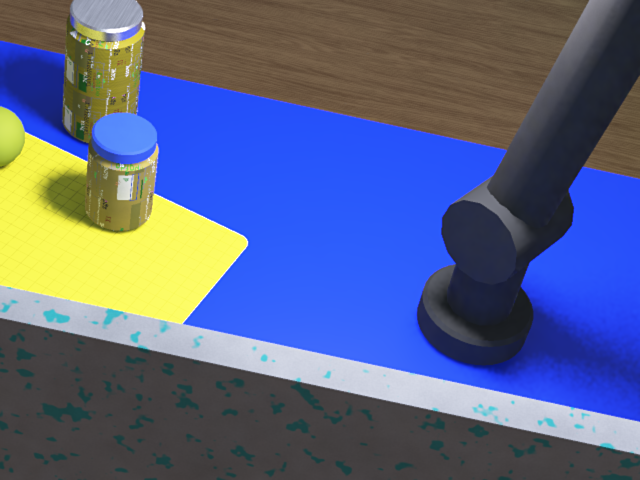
<question>Depth estimate for the surface at (524, 165), please. Answer in m. No need to be exact. Just the number.</question>
<answer>1.2</answer>
<question>Give me the depth of the jar seen at (121, 171). Answer in m. No need to be exact. Just the number.</question>
<answer>1.3</answer>
<question>Out of the surface at (575, 150) and the surface at (376, 323), which one is the farther away?</question>
<answer>surface at (376, 323)</answer>
